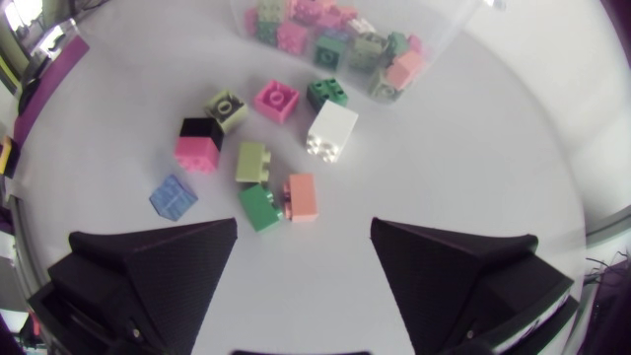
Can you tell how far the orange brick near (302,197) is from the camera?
16 centimetres.
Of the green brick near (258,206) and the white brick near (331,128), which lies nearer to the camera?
The green brick.
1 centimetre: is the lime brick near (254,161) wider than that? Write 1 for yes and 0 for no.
1
